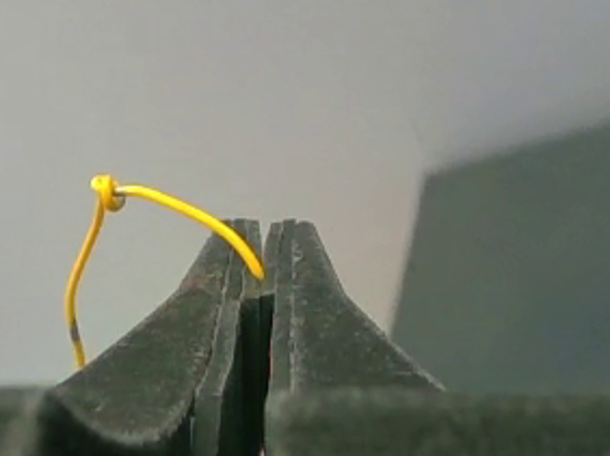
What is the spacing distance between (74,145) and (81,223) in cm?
8.7

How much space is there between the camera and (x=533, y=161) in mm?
594

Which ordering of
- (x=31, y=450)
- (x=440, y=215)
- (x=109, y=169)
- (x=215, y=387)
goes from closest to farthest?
(x=31, y=450) < (x=215, y=387) < (x=440, y=215) < (x=109, y=169)

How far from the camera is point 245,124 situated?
647mm

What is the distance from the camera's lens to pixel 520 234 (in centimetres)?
54.7

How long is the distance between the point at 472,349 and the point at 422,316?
50mm

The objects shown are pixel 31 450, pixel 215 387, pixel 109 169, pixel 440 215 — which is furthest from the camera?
pixel 109 169

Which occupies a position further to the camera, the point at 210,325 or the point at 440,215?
the point at 440,215

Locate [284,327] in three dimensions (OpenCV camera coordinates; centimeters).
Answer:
(-0.2, 1.1, 9.6)

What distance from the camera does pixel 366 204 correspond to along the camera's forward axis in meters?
0.685

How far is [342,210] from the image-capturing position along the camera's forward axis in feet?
2.272

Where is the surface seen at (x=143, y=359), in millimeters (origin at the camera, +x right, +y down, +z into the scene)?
(-16, 13, 87)

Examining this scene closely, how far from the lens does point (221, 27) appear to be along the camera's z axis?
591mm

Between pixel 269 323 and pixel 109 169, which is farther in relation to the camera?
pixel 109 169

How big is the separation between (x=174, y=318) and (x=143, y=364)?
1.4cm

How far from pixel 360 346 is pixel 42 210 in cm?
69.0

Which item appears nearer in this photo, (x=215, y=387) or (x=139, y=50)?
(x=215, y=387)

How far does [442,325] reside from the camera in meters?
0.526

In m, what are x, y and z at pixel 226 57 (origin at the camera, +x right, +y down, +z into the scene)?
(-0.057, -0.124, 0.608)

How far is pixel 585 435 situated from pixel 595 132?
0.583 m

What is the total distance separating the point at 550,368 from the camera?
46.0cm

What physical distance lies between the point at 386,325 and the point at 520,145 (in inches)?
9.16

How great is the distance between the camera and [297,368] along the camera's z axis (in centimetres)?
8.4
